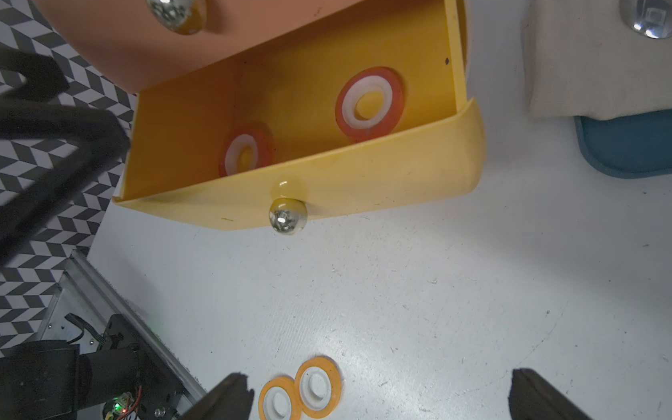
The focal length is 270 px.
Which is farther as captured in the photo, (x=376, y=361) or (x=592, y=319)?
(x=376, y=361)

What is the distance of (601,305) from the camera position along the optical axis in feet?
0.616

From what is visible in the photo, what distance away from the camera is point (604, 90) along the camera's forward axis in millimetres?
206

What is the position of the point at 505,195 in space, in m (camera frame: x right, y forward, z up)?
(0.155, 0.235, 0.013)

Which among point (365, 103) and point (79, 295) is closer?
point (365, 103)

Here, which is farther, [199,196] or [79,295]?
[79,295]

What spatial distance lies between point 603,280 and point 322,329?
25.1 centimetres

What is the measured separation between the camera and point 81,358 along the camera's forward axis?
0.360 m

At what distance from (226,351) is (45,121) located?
298mm

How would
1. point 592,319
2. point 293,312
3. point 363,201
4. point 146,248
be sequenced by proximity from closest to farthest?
point 363,201 < point 592,319 < point 293,312 < point 146,248

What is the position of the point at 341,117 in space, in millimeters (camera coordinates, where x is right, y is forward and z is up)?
(5, 211, 66)

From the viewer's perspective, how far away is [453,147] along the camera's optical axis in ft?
0.356

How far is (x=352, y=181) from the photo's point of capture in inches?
5.53

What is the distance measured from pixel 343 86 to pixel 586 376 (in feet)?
0.921

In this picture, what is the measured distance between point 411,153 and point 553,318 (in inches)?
7.73

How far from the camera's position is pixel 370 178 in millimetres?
137

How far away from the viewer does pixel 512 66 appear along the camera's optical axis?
256mm

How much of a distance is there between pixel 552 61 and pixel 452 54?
7.52 inches

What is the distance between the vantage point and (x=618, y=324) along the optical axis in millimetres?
181

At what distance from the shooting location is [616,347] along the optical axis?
0.585ft

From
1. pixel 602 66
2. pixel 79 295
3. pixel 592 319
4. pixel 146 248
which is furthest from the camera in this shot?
pixel 79 295

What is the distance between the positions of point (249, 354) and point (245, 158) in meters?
0.213

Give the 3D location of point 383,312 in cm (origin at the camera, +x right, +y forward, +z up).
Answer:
(4.8, 26.0, -9.6)
